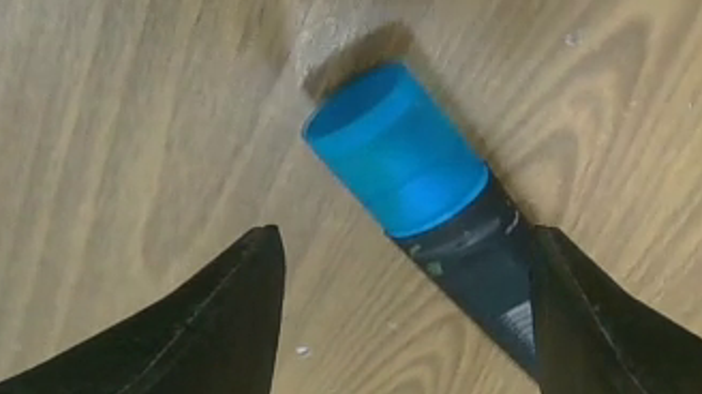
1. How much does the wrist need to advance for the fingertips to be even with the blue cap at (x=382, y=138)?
1.0 in
